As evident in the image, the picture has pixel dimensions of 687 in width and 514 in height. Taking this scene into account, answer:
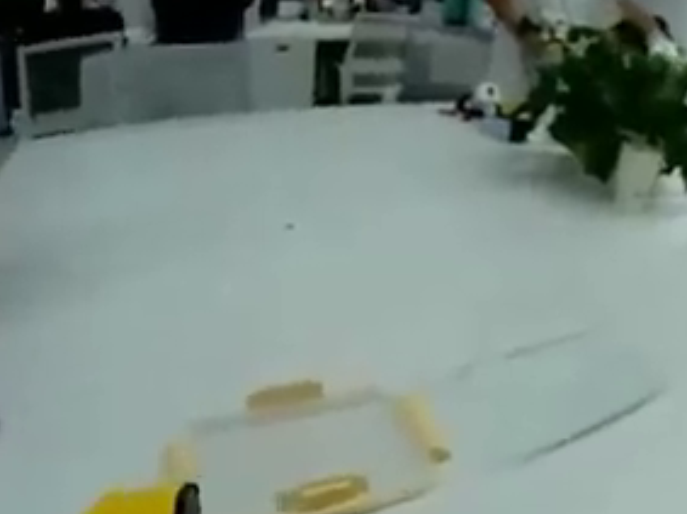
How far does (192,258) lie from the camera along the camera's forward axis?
596 millimetres

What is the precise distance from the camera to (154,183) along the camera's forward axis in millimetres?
788

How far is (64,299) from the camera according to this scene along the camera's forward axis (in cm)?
51.5

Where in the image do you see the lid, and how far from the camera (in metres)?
[535,391], 0.414 metres

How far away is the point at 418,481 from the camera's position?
33.8cm

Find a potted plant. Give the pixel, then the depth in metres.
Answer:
(625, 105), 0.705 metres

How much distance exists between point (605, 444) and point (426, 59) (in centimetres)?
296.4

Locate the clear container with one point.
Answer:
(304, 466)

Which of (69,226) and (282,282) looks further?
(69,226)

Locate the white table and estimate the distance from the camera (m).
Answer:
(304, 246), 0.628 m

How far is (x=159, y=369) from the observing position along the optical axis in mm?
434

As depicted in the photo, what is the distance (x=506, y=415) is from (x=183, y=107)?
3.355 feet

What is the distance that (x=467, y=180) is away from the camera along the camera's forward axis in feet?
2.76

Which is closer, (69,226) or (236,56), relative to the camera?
(69,226)

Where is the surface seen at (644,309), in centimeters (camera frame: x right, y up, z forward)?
(34.2, -6.3, 51.7)

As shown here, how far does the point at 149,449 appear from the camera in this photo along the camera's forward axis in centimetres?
35.7

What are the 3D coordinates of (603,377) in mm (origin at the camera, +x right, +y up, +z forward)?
(236, -115, 424)

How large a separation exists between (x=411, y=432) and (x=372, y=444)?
0.108ft

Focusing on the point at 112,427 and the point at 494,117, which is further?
the point at 494,117

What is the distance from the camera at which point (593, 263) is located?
609 mm

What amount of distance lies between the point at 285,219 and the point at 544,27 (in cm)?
114.4
